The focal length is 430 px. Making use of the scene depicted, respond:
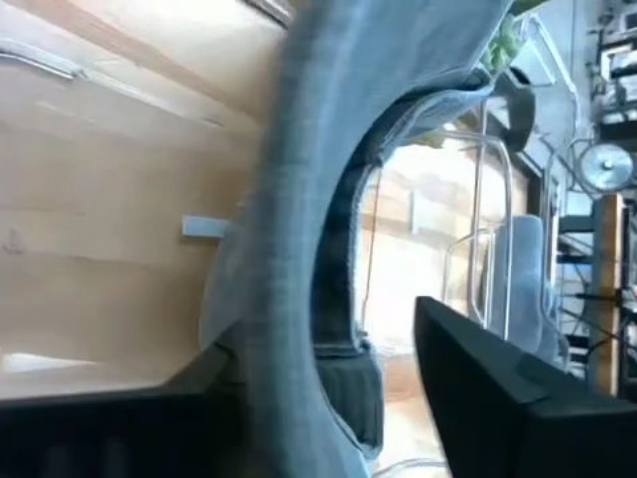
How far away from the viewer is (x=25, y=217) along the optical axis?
0.168m

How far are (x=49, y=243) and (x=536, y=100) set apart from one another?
490 mm

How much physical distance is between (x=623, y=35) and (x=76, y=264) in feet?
18.279

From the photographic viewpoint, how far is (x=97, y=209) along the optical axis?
0.188 meters

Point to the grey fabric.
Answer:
(303, 227)

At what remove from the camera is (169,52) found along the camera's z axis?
212 mm

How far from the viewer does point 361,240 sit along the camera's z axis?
1.088 ft

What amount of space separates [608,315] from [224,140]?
5.211 ft

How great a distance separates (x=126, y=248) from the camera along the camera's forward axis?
197mm

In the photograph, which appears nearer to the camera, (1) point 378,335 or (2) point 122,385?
(2) point 122,385

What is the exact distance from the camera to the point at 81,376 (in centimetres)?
18.3

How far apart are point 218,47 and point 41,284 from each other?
147mm

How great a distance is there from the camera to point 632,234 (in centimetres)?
158.1

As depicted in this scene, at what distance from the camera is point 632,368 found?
147.4 centimetres

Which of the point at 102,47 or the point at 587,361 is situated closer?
the point at 102,47

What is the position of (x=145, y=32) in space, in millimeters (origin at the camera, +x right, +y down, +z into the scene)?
(-81, -96, 203)

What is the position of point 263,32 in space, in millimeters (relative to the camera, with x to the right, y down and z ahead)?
(-33, -123, 257)

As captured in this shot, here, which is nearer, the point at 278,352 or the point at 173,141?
the point at 278,352
